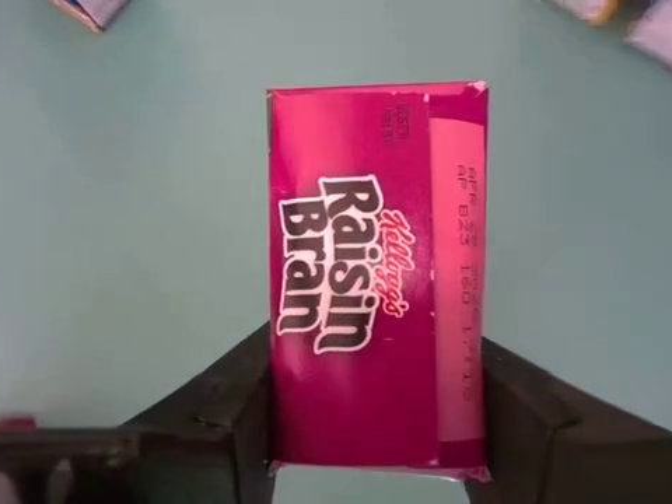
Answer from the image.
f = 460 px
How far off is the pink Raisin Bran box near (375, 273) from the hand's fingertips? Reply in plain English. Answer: The distance separating the pink Raisin Bran box near (375, 273) from the fingertips is 1.5 inches.
